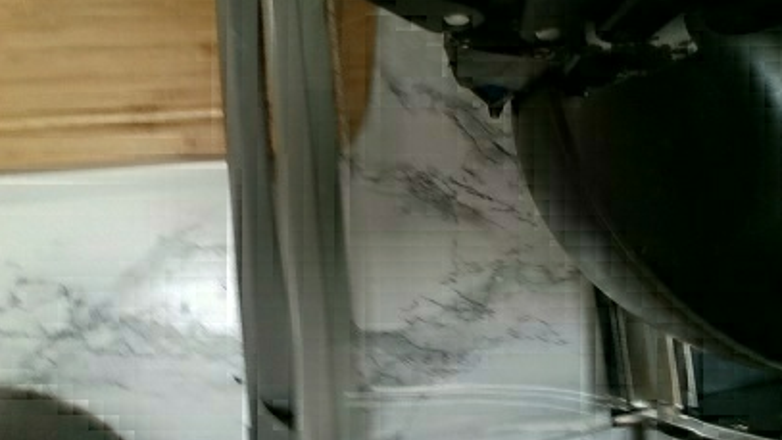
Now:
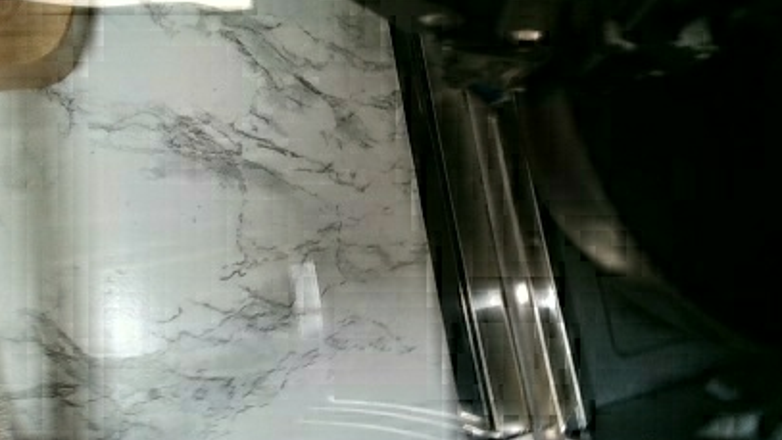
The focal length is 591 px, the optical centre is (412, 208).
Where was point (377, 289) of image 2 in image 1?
[543, 297]
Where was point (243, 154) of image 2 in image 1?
[456, 198]
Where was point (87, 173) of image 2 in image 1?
[361, 209]
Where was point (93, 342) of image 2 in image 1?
[362, 320]
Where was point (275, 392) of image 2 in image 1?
[474, 364]
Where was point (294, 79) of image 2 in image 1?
[491, 144]
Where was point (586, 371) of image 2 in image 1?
[698, 369]
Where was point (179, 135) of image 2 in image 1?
[417, 184]
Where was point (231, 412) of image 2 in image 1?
[446, 374]
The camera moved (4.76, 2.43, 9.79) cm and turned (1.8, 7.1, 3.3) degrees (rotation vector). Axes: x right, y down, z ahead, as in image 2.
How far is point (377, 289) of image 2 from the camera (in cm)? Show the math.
In image 1: (543, 297)
Lens distortion: small
Corrected for the turn = (543, 297) rotated by (-1.8, -7.1, -3.3) degrees = (474, 309)
Parallax in x = 474 - 377 = 97 px
Pixels from centre = 474 - 412 = 62 px
Depth = (focal length * move right - pixels from centre * move ahead) / parallax = (591 * 4.76 - 62 * 9.79) / 97 = (2813.16 - 606.98) / 97 = 2206.18 / 97 = 22.7 cm
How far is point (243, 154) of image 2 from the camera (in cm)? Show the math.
In image 1: (456, 198)
Lens distortion: small
Corrected for the turn = (456, 198) rotated by (-1.8, -7.1, -3.3) degrees = (383, 216)
Parallax in x = 383 - 243 = 140 px
Pixels from centre = 383 - 412 = -29 px
Depth = (focal length * move right - pixels from centre * move ahead) / parallax = (591 * 4.76 - (-29) * 9.79) / 140 = (2813.16 - (-283.91)) / 140 = 3097.07 / 140 = 22.1 cm
